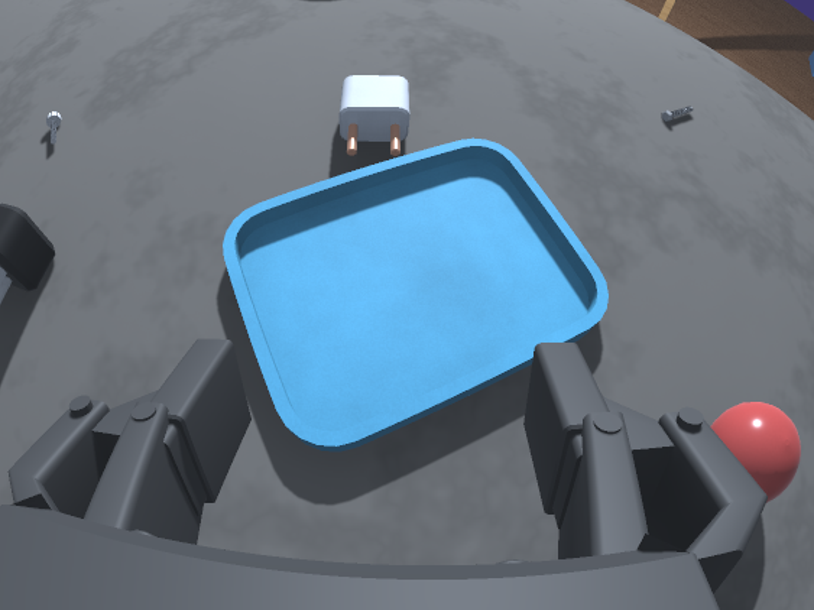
Is the plug at (375,110) sitting left or right of the fingertips?
A) right
B) left
-> B
From the tips of the fingers, how far is it to the bolt at (675,113)?
A) 48.2 centimetres
B) 164.9 centimetres
C) 89.2 centimetres
D) 26.1 centimetres
-> D
For the ball, what's the left/right correction for the gripper?
A) 12.1 centimetres right
B) 12.1 centimetres left
-> A
From the gripper's perspective, how far above or below its aim is the charger at (10,253) (centimetres)?
-> 1.7 centimetres up
